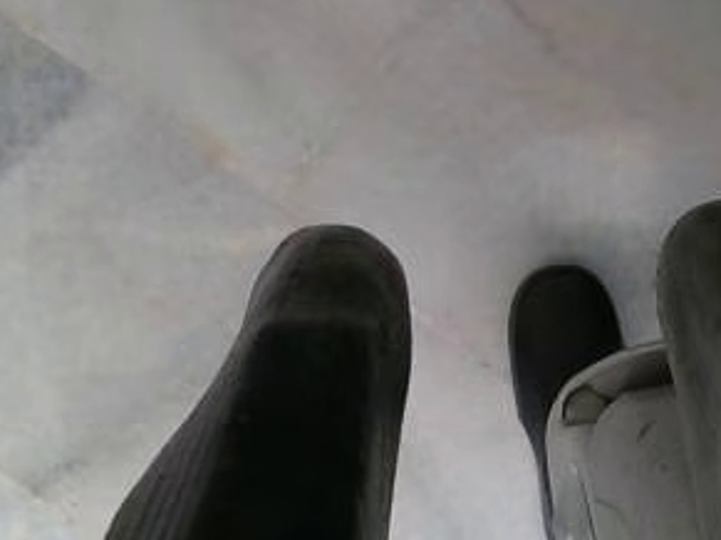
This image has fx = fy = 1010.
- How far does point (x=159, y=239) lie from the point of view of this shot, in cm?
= 65.5
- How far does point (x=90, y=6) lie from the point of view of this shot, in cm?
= 64.3
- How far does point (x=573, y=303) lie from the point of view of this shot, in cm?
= 60.1
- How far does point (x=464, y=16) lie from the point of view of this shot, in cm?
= 61.8
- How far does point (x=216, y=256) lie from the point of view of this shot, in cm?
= 65.2
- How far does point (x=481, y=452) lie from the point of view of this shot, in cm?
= 64.7
